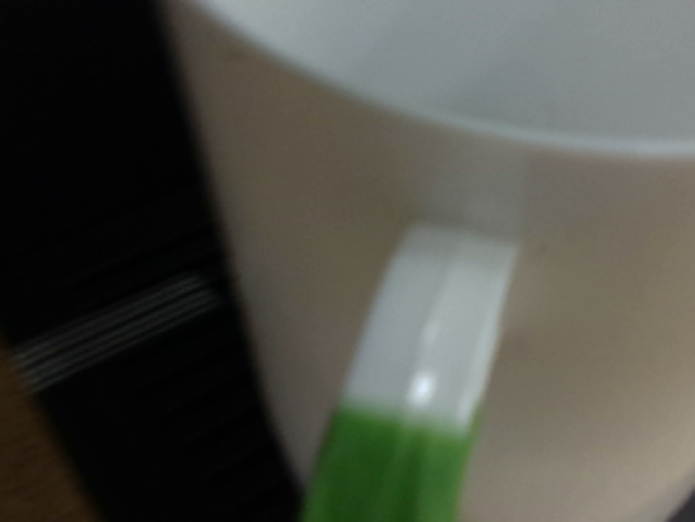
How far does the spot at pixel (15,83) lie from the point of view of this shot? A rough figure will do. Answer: roughly 13 cm
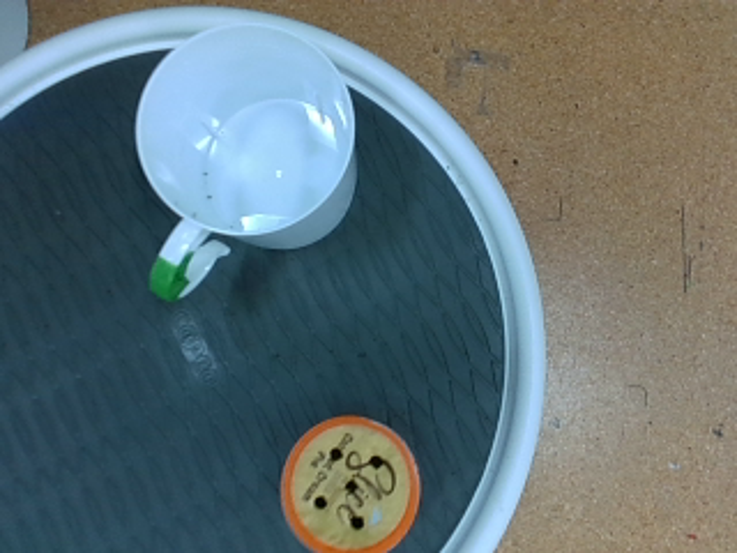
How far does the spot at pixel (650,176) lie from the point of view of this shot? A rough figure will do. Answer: roughly 50 cm
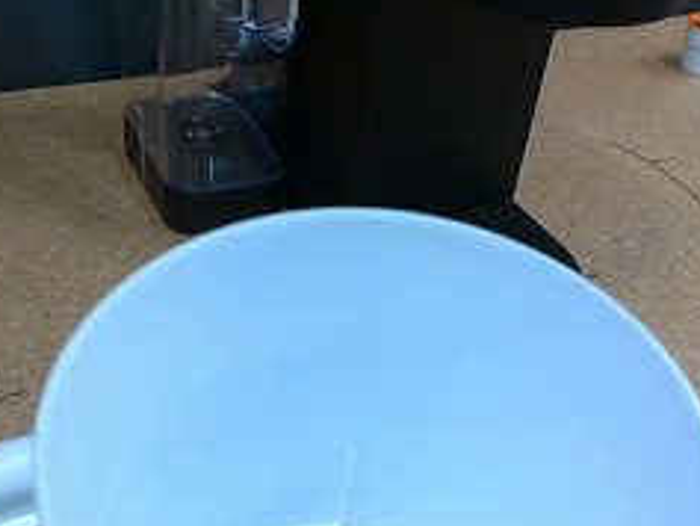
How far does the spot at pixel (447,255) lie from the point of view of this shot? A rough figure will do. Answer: roughly 12 cm
